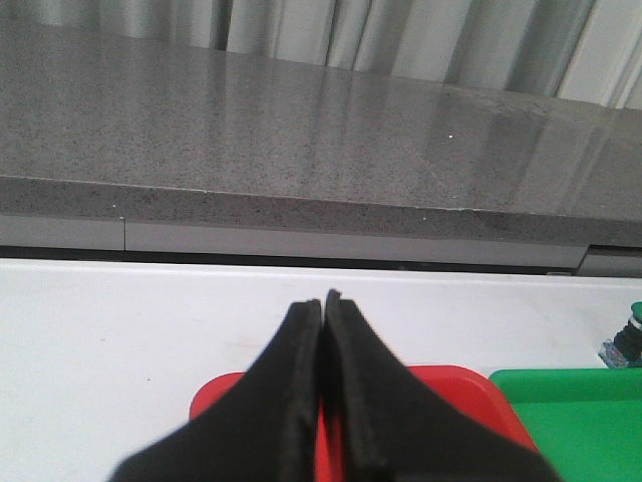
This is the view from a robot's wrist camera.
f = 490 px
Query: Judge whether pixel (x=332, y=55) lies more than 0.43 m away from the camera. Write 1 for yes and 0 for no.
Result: 1
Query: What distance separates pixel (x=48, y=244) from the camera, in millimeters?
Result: 524 mm
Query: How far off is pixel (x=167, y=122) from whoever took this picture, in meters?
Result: 0.649 m
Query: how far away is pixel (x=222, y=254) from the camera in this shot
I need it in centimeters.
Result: 57.2 cm
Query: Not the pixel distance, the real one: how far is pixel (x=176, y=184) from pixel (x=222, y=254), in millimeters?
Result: 103 mm
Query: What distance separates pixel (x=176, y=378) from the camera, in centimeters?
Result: 42.5 cm
